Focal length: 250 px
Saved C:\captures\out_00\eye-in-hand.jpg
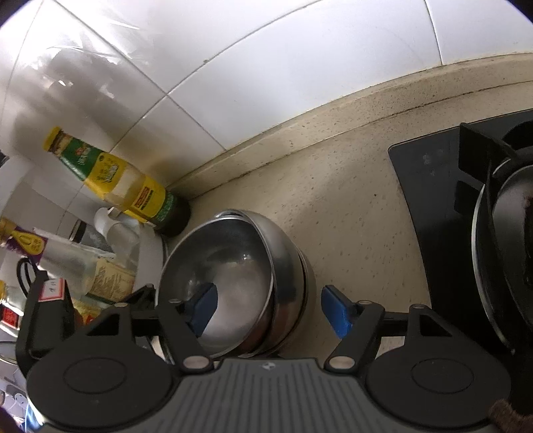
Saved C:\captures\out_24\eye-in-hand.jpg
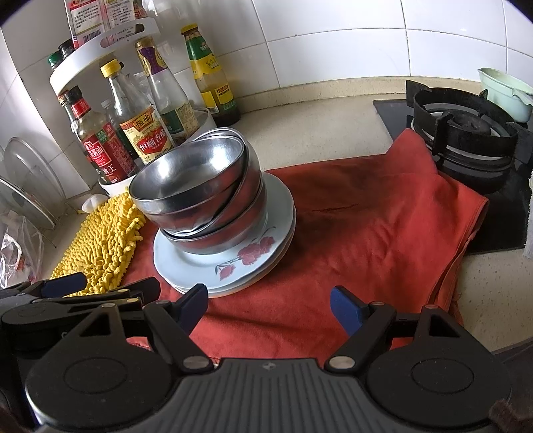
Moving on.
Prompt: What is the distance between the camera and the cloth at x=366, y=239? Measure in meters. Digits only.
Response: 0.240

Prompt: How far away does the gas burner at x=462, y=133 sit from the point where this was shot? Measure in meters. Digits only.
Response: 0.236

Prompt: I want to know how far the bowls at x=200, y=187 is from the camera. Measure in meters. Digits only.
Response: 0.172

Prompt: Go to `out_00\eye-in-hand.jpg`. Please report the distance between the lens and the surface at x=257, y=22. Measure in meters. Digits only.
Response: 0.189

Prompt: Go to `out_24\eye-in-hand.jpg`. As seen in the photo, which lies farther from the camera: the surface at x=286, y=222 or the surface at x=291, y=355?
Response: surface at x=286, y=222

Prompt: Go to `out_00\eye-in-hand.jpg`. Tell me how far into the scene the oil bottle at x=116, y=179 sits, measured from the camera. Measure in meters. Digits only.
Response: 0.294

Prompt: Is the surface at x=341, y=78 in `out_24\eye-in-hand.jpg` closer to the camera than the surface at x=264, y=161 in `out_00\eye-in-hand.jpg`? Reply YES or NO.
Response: NO

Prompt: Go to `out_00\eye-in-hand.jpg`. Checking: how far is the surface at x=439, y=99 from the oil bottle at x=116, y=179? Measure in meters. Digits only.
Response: 0.444

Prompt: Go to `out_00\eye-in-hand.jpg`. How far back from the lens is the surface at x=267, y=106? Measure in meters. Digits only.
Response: 0.283

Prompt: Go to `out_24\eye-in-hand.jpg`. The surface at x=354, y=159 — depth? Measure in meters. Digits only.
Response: 0.327

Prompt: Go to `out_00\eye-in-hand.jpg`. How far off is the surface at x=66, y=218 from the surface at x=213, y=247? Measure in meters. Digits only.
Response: 0.522

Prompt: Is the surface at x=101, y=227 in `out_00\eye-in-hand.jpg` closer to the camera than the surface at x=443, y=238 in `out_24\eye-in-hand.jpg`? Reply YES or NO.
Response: NO

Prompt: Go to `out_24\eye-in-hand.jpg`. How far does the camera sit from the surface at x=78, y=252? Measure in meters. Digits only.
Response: 0.373

